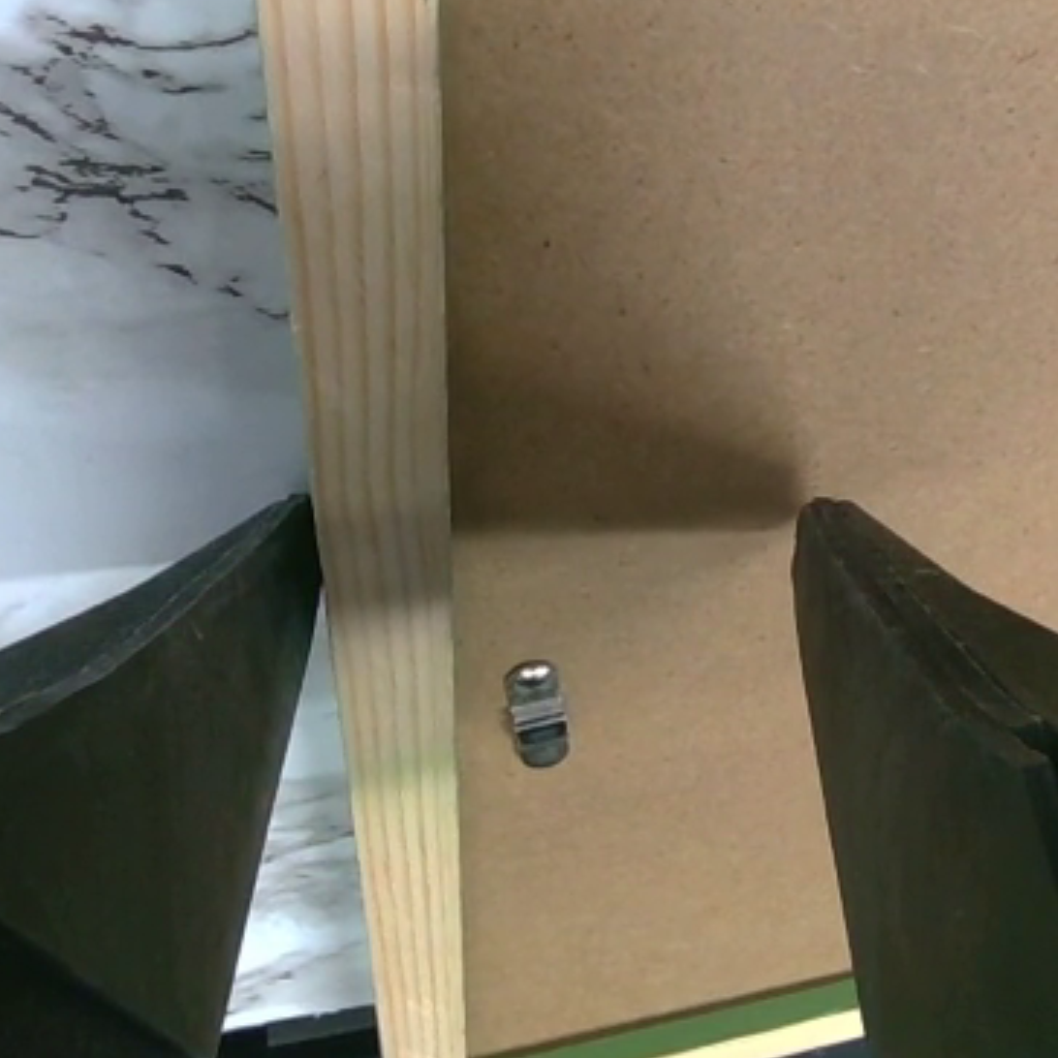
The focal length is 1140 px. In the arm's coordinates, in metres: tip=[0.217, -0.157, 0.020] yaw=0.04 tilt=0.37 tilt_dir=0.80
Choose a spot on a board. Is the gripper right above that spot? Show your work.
Board: at (983, 111)
Spot straight below the gripper: (558, 516)
Offset right in the image ≈ 0.052 m
Offset up in the image ≈ 0.051 m
Image right, in the arm's axes = (cos(yaw), sin(yaw)) = (cos(0.04), sin(0.04)) = (0.999, 0.040)
Image up, in the arm's axes = (-sin(yaw), cos(yaw)) = (-0.040, 0.999)
Move = offset right × image right + offset up × image up = 0.052 × (0.999, 0.040) + 0.051 × (-0.040, 0.999) = (0.050, 0.053) m
Target = tip + move = (0.217, -0.157) + (0.050, 0.053) = (0.267, -0.104) m
Distance to move = √(0.050² + 0.053²) = 0.073 m
Lined up (within 0.02 m)? 0.073 ≥ 0.02, so no
